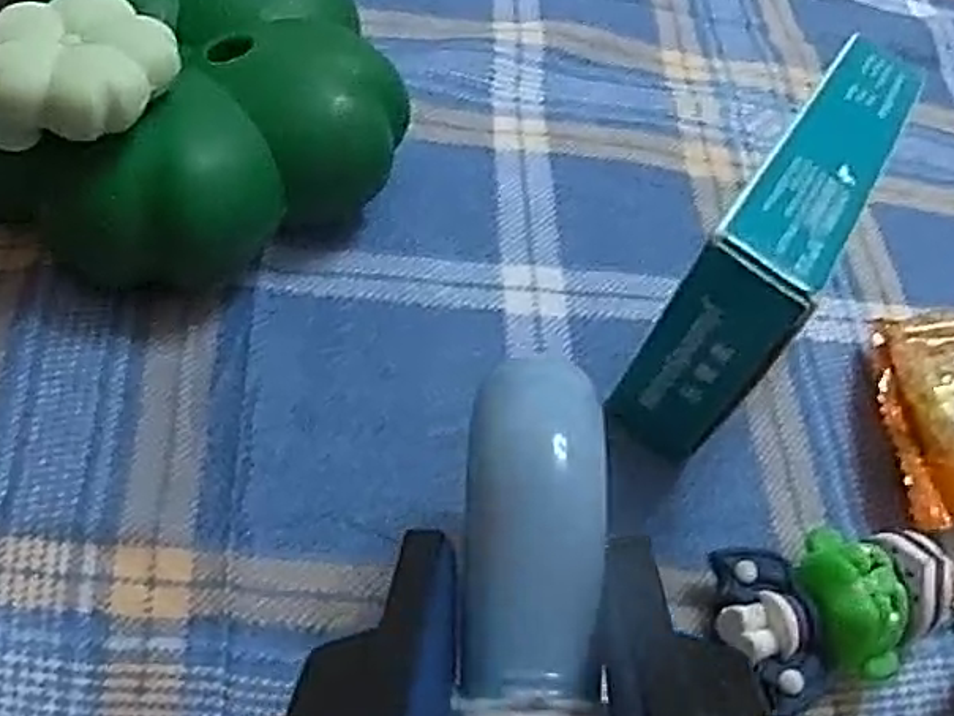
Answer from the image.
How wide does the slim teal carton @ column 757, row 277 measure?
1.8 cm.
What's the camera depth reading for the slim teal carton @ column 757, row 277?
14.1 cm.
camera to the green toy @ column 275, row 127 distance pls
17.3 cm.
